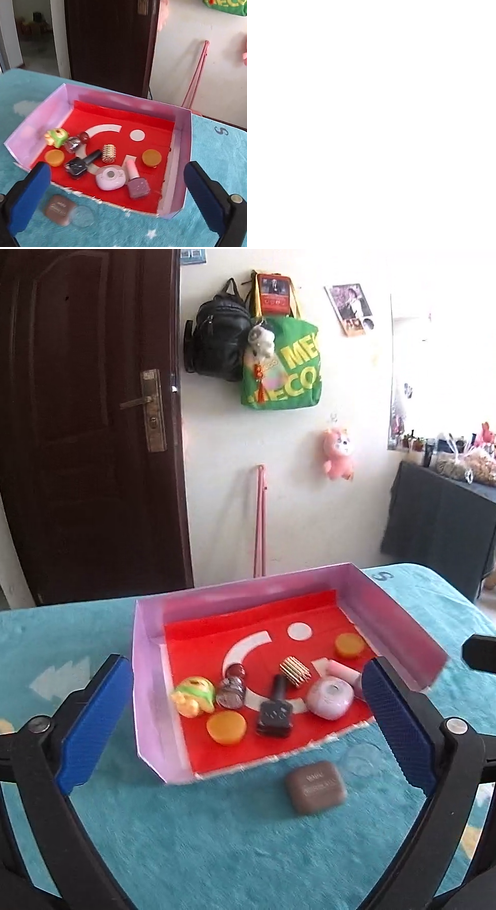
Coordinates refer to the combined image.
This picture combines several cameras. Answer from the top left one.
Query: What distance separates the green duck toy at [56, 136] from the camera? [meters]
Result: About 0.321 metres.
Query: how wide the white round case at [111, 177] is? [meters]
Result: Looks like 0.051 metres.
Query: what is distance between the dark nail polish bottle at [81, 163] and the white round case at [111, 177]
[meters]
Result: I'd say 0.061 metres.
